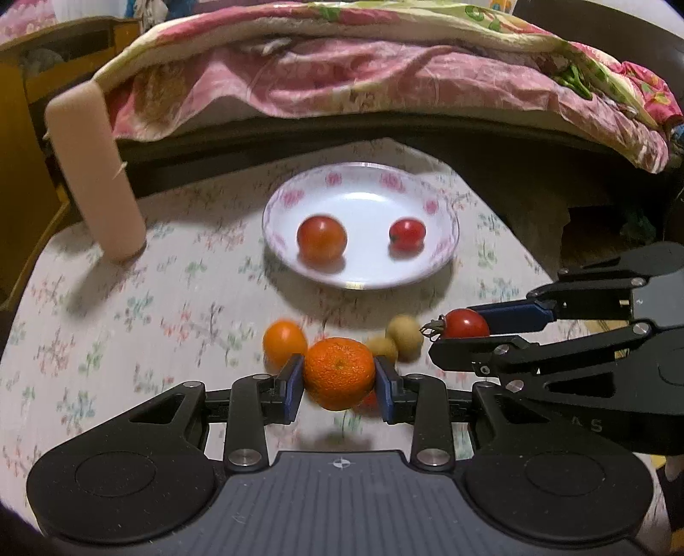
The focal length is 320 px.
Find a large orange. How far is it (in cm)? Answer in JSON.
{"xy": [339, 372], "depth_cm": 13.1}
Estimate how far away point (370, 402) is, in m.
0.202
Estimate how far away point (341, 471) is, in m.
0.053
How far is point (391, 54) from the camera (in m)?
0.315
